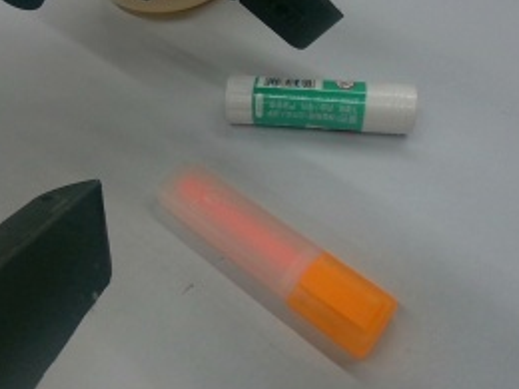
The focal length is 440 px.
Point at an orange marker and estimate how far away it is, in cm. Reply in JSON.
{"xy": [280, 260], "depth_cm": 17.2}
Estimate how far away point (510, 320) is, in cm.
17.2
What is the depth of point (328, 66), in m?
0.261
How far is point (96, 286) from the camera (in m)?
0.084
